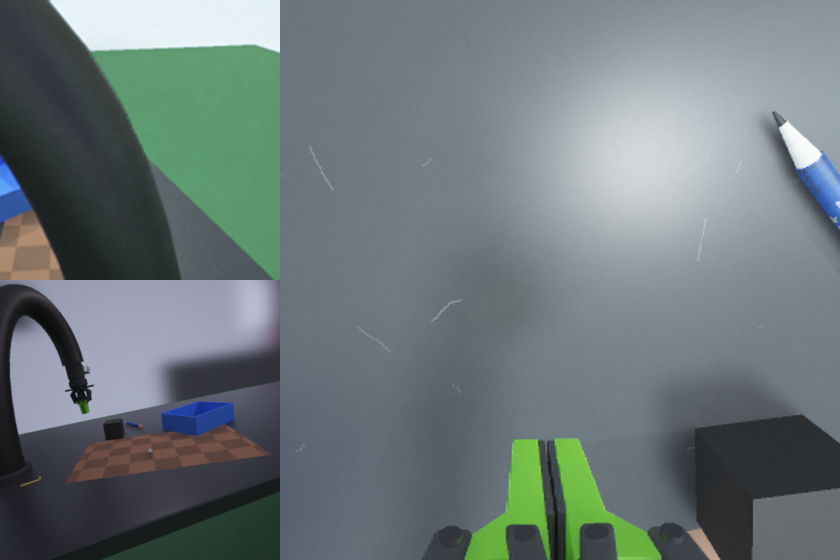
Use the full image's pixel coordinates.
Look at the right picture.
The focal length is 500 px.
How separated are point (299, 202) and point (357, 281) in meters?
0.038

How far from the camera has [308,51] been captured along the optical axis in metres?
0.173

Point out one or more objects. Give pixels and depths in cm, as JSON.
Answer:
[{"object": "cube", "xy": [790, 512], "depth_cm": 18.8}]

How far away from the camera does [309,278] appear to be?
0.190 m

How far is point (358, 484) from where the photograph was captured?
0.701 feet

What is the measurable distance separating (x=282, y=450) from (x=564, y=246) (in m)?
0.152

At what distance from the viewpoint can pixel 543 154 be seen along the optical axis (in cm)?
19.5

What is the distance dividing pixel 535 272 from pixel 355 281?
0.074 metres

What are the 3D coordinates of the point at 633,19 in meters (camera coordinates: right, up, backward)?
(0.026, 0.096, -0.189)

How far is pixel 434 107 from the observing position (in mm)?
184

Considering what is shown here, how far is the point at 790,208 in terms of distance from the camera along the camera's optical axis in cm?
21.6

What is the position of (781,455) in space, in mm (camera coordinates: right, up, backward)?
(88, -71, -209)

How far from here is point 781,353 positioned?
230 millimetres

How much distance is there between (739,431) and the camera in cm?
22.8

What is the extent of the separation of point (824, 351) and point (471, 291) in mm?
158
